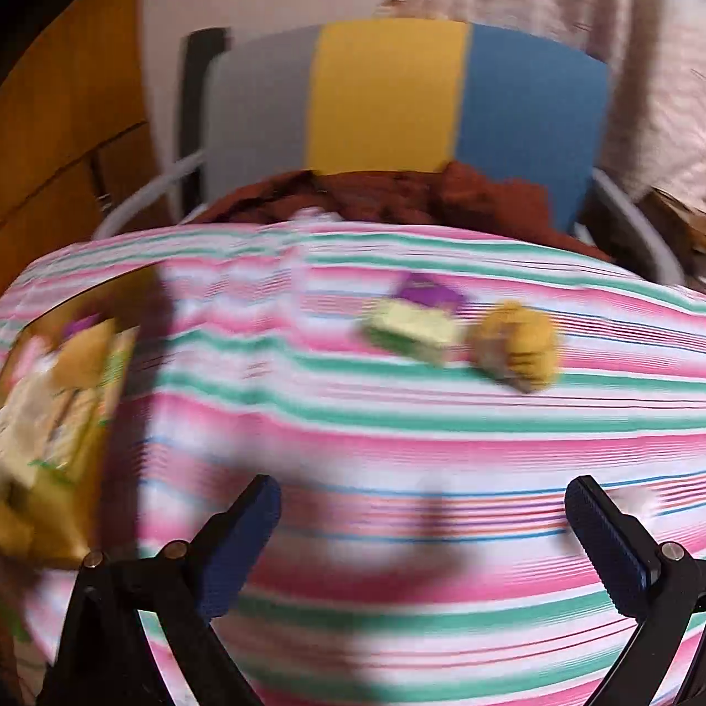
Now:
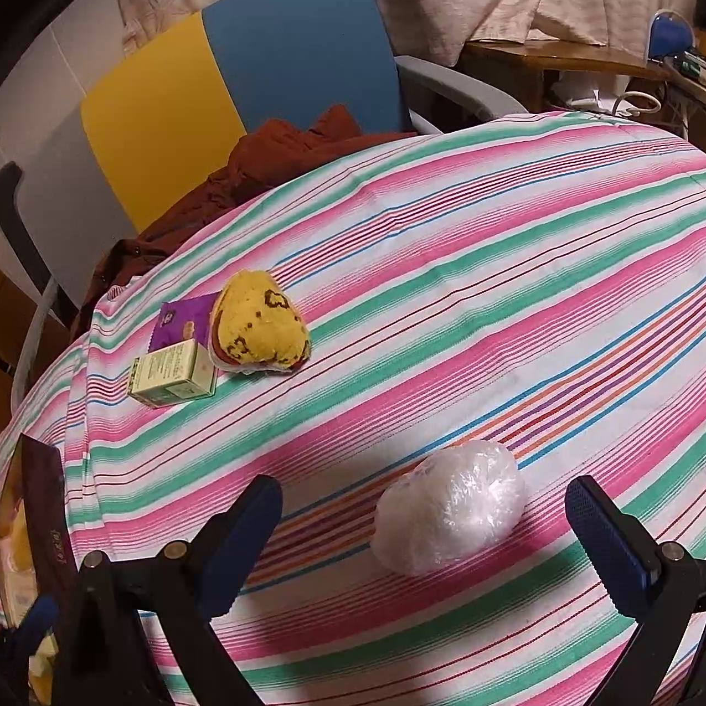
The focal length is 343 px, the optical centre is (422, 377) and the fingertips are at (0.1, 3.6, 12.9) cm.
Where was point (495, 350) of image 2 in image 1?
[646, 445]
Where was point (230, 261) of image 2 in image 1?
[469, 274]
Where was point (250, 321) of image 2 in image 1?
[544, 347]
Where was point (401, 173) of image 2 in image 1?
[613, 294]
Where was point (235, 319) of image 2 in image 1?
[532, 337]
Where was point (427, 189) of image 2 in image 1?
[625, 316]
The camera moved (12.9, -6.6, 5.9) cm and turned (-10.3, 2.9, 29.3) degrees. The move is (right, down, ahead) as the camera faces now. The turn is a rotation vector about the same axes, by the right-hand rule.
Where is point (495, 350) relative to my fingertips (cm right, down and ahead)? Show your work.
Same point in image 1: (646, 445)
Lens distortion: too large to triangulate
Estimated depth ~ 18.5 cm
Right of the camera = (x - centre x) * depth / focal length = (495 - 422) * 18.5 / 343 = 3.9 cm
Down from the camera = (y - centre y) * depth / focal length = (350 - 377) * 18.5 / 343 = -1.5 cm
Offset = (right, down, depth) - fingertips = (3.9, -1.5, 18.5) - (0.1, 3.6, 12.9) = (3.8, -5.1, 5.6) cm
Between the fingers? no
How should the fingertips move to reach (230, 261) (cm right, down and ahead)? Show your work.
Same point in image 1: (469, 274)
Lens distortion: too large to triangulate
Estimated depth ~ 25.5 cm
Right of the camera ~ -16.9 cm
Down from the camera ~ -10.3 cm
Offset = (right, down, depth) - fingertips = (-16.9, -10.3, 25.5) - (0.1, 3.6, 12.9) = (-17.0, -13.9, 12.6) cm
Between the fingers? no
